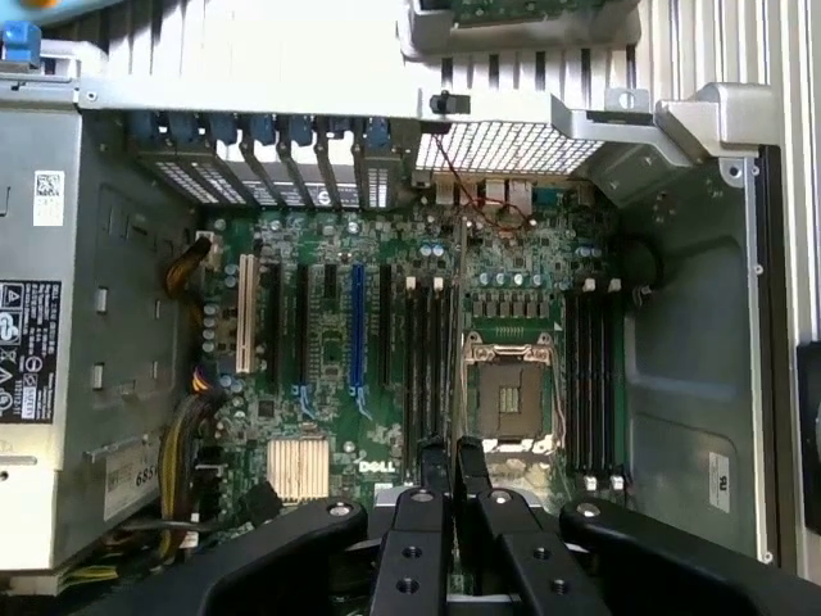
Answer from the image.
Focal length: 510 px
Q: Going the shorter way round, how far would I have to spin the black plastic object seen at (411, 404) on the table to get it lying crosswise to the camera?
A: 90 degrees
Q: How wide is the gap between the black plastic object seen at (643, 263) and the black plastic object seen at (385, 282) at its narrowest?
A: 178 millimetres
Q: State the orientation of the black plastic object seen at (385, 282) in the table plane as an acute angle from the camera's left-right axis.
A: 89 degrees
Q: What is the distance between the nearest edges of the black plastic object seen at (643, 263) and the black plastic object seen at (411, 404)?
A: 162 millimetres
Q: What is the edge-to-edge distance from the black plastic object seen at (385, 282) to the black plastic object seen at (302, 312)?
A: 51 millimetres
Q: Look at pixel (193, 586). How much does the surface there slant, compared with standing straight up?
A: 11 degrees
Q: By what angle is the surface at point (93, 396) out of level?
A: 89 degrees
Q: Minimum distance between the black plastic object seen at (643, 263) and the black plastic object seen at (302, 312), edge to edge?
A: 240 millimetres
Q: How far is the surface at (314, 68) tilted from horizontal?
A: 0 degrees
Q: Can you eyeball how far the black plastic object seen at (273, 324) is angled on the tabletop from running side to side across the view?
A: 89 degrees
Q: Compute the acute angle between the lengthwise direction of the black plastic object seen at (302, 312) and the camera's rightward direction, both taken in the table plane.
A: 89 degrees
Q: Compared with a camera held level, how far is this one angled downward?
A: 81 degrees
